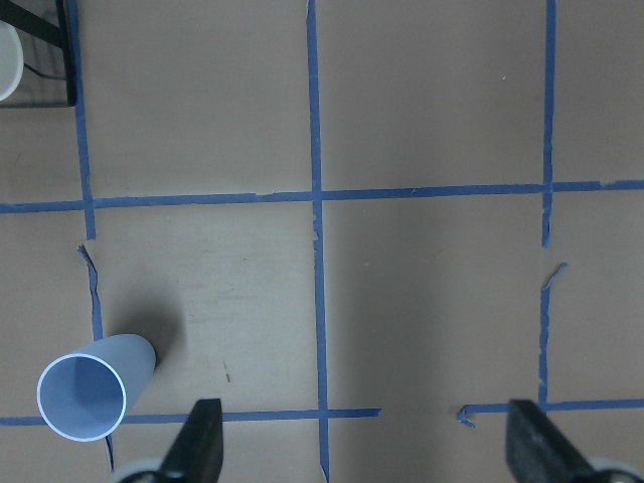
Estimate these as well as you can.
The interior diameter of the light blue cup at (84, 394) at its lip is 7.6cm.
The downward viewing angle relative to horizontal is 83°.
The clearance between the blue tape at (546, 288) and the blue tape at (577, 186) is 7.4cm.
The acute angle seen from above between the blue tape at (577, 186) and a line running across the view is 0°.
